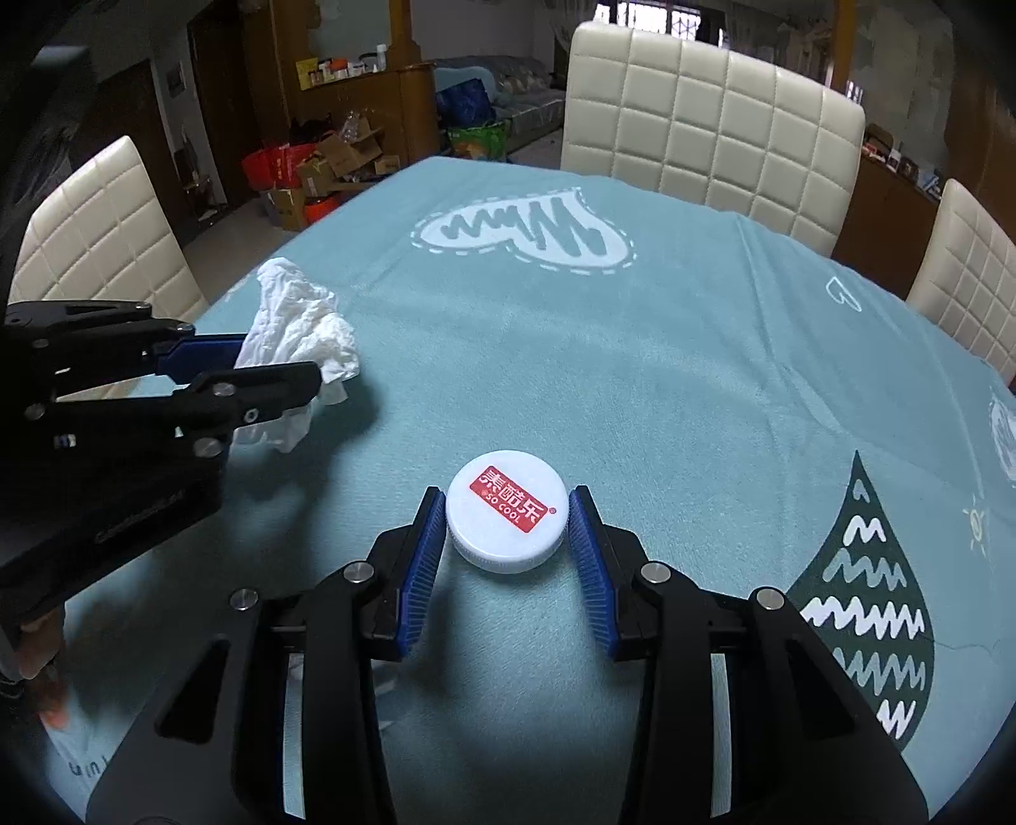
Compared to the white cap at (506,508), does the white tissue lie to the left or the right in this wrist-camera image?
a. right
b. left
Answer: b
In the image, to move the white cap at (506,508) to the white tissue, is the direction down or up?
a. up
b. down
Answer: a
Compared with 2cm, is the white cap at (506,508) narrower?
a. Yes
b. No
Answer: b
